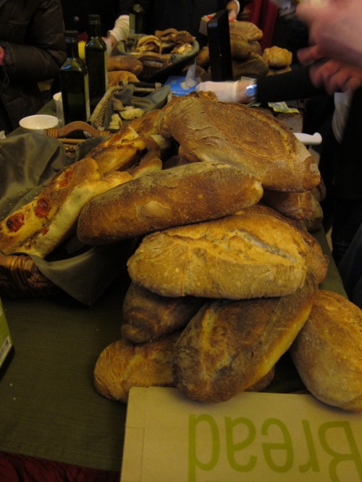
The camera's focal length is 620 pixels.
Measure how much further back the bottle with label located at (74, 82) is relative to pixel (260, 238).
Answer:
60 cm.
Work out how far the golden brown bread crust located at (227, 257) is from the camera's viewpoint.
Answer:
104 cm.
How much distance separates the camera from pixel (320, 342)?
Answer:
107 cm.
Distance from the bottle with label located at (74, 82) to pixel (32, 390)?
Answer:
91 cm.
